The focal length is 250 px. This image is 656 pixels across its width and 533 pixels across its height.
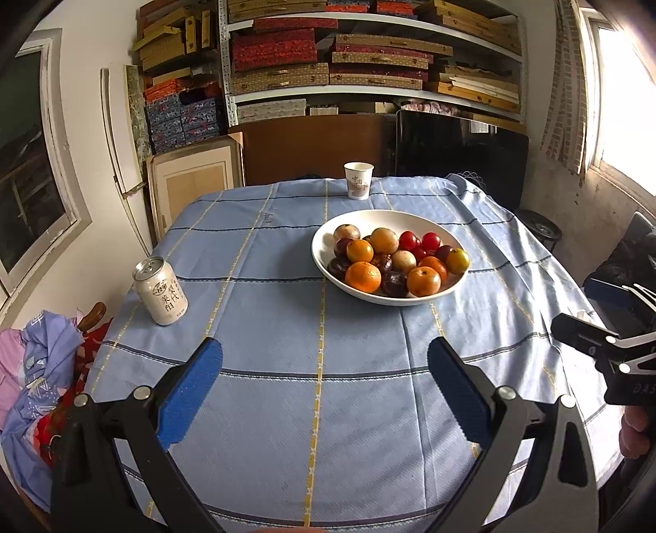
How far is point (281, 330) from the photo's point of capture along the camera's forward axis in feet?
1.043

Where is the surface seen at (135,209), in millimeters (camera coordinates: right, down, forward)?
(-1173, -379, 1210)

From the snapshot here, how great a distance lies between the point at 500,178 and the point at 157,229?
7.419 feet

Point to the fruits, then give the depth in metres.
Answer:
(390, 263), 0.363 metres

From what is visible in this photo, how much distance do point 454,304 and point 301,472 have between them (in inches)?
11.84

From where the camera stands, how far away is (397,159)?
1.255 metres

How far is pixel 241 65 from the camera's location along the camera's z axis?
36.55 inches

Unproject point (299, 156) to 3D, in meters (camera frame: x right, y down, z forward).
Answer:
(-0.140, -0.636, 1.312)

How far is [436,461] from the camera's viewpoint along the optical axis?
171 millimetres

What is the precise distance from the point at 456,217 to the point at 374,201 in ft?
0.690

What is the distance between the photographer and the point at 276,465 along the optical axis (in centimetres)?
18.2

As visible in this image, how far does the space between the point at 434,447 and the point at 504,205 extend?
171.9 cm

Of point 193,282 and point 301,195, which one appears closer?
point 193,282

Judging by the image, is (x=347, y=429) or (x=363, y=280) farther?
(x=363, y=280)

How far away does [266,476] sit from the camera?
0.563 ft

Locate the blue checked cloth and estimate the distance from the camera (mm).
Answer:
(287,390), 252 mm

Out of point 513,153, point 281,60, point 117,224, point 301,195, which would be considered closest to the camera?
point 301,195

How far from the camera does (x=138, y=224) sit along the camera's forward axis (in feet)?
4.128

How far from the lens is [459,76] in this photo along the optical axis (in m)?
1.001
